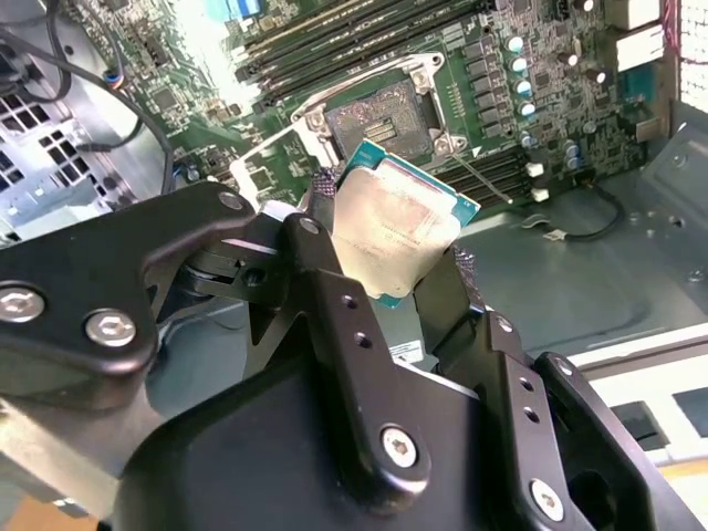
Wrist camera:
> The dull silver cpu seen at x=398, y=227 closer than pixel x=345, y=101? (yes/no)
Yes
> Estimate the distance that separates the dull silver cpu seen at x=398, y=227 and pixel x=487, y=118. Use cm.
They're about 17.2 cm apart.
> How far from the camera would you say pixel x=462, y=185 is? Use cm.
It's about 31.0 cm away.
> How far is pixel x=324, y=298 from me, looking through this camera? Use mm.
The camera is 84 mm from pixel x=324, y=298.
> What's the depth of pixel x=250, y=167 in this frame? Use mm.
308 mm from the camera.
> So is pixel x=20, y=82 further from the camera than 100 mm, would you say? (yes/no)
Yes
